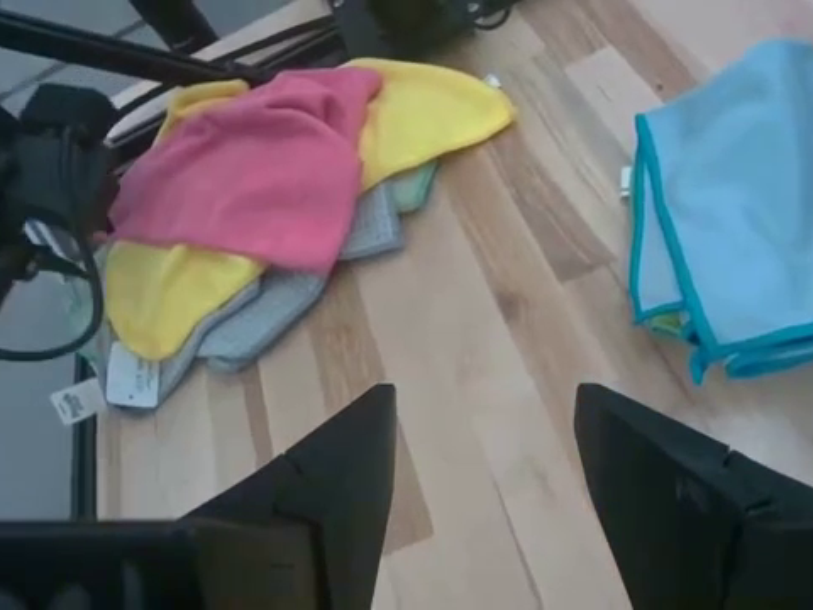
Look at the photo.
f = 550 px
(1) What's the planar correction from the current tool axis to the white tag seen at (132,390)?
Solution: 23.2 cm to the left, 14.3 cm down
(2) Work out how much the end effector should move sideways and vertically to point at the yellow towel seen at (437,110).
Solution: 0.8 cm to the left, 4.8 cm up
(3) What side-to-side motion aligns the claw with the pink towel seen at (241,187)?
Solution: 15.4 cm to the left
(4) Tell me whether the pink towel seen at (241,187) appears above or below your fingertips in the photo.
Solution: above
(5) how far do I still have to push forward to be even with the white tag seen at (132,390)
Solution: 25.9 cm
